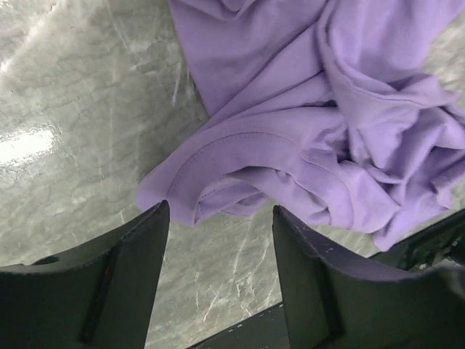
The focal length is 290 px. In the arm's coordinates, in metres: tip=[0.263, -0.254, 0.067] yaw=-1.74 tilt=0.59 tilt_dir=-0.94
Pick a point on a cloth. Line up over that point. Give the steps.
Cloth: pixel (330, 123)
Going straight down, the gripper lands at: (207, 193)
Gap right in the image ≈ 0.102 m
Gap up in the image ≈ 0.025 m
Image right, in the arm's axes = (cos(yaw), sin(yaw)) = (cos(-1.74), sin(-1.74)) = (-0.168, -0.986)
Image up, in the arm's axes = (-sin(yaw), cos(yaw)) = (0.986, -0.168)
Move = gap right × image right + gap up × image up = 0.102 × (-0.168, -0.986) + 0.025 × (0.986, -0.168) = (0.008, -0.105) m
Goal = tip + move = (0.263, -0.254) + (0.008, -0.105) = (0.271, -0.359) m
Length of the move = √(0.008² + (-0.105)²) = 0.105 m
Lined up before the move (within 0.02 m)? 0.105 ≥ 0.02, so no
